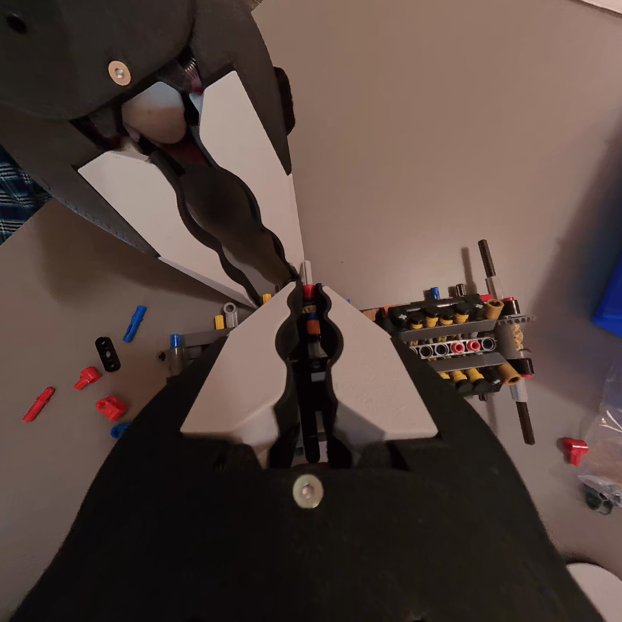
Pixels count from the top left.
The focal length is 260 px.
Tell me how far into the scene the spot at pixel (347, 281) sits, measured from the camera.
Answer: 170 millimetres.
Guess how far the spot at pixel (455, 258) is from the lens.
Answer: 170 millimetres.
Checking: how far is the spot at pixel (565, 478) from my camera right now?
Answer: 159 millimetres.
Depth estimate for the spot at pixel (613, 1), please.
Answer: 180 millimetres.
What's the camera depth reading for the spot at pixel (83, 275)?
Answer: 172 millimetres.
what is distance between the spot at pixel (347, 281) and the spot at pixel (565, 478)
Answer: 179 millimetres.
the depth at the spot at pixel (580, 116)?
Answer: 176 millimetres.
